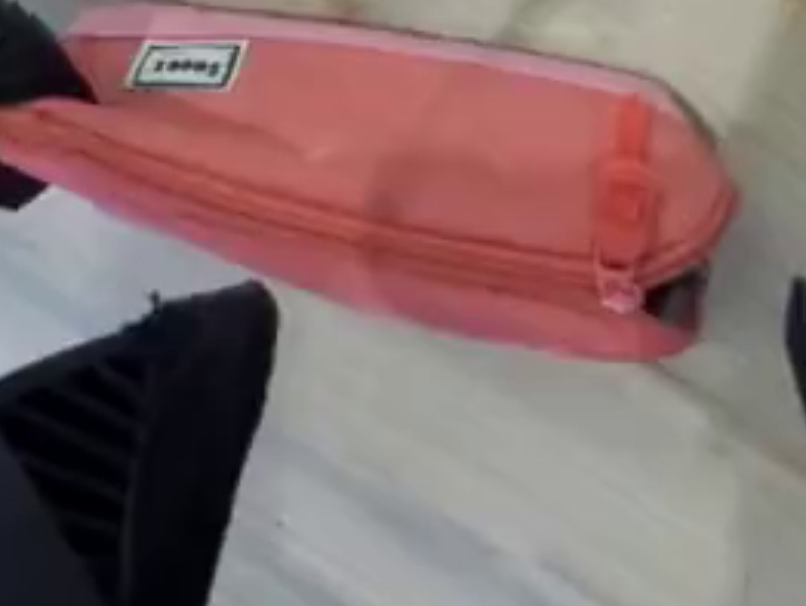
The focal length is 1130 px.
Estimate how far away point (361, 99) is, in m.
0.335
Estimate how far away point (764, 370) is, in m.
0.400
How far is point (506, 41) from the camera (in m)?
0.382
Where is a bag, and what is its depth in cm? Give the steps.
Pixel: (481, 189)
Edges: (29, 103), (721, 236)
Apparent span = sqrt((721 - 29)**2 + (236 - 103)**2) = 705 px
True span ~ 20.0 cm
Distance from the camera = focal length * true span / apparent span = 1130 * 20.0 / 705 = 32.1 cm
